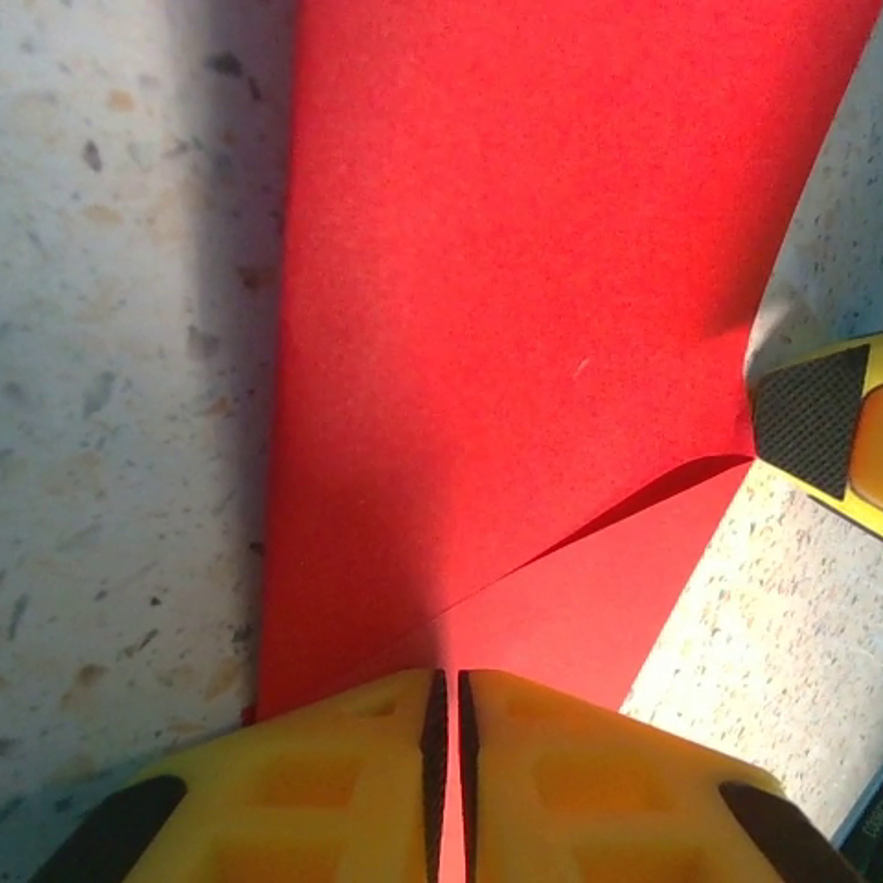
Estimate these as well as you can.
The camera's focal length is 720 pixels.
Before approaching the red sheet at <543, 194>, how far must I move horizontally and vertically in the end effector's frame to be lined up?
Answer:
right 0.4 in, up 2.4 in
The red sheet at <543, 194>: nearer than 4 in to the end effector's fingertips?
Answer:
yes
